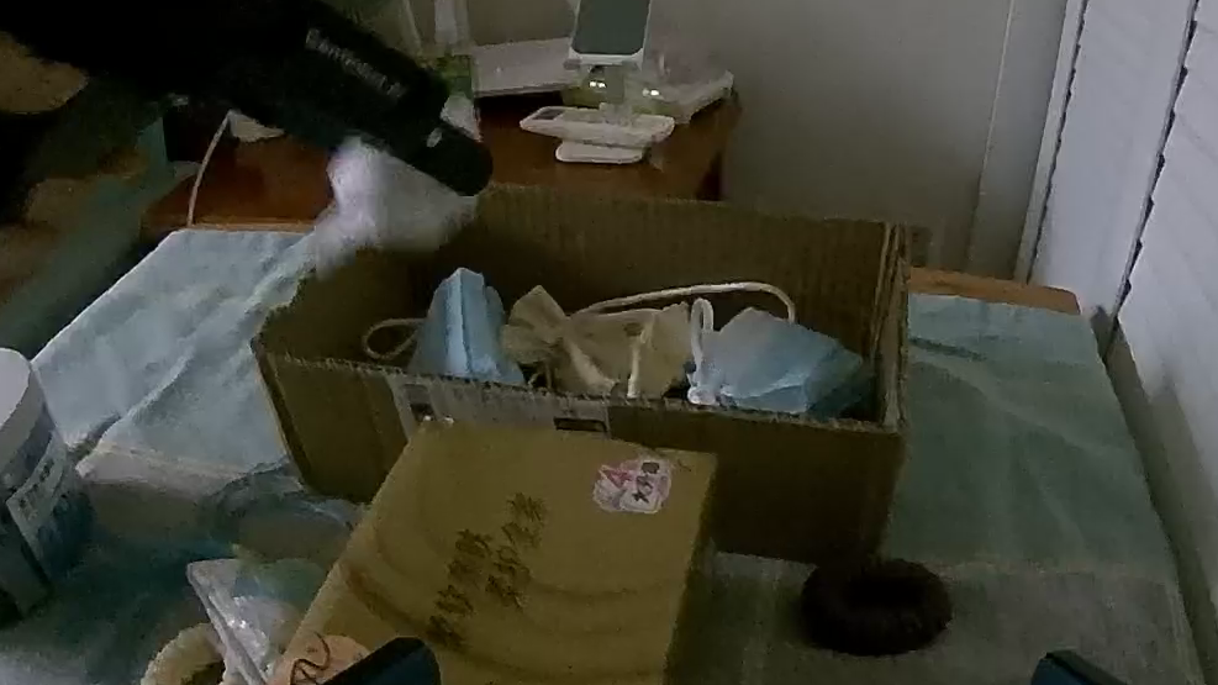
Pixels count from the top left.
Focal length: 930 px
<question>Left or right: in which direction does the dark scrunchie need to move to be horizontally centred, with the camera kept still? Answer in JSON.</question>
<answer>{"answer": "left"}</answer>
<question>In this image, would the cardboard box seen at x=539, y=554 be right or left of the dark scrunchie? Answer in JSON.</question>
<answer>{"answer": "left"}</answer>
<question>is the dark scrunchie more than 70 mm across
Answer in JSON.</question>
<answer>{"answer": false}</answer>
